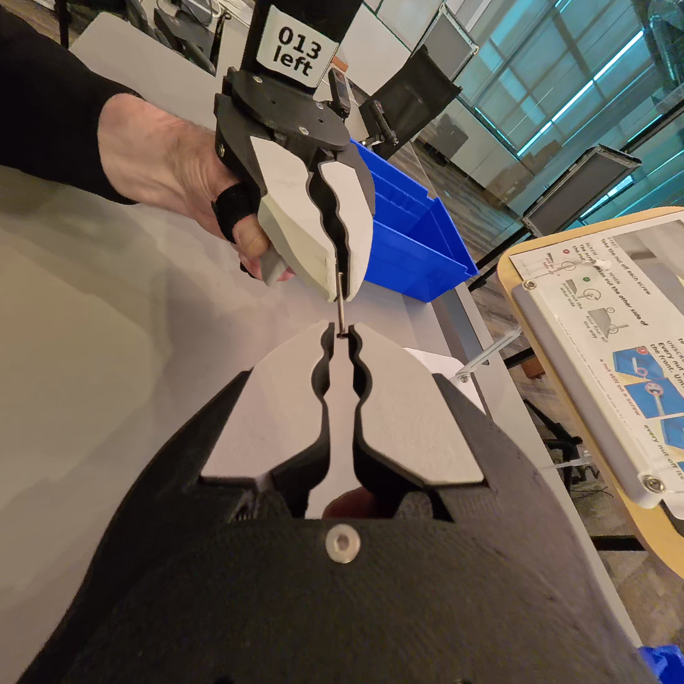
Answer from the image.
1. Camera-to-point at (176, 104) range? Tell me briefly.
16.6 inches from the camera.
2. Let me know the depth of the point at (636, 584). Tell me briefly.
About 72.9 inches.
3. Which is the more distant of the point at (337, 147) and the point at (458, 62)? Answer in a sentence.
The point at (458, 62) is deeper.
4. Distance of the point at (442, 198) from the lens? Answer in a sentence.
Its depth is about 158.9 inches.
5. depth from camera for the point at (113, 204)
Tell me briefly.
Close to 11.1 inches.
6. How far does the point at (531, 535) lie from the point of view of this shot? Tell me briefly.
Maybe 2.2 inches.
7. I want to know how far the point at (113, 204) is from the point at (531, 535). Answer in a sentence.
I'd say 15.3 inches.
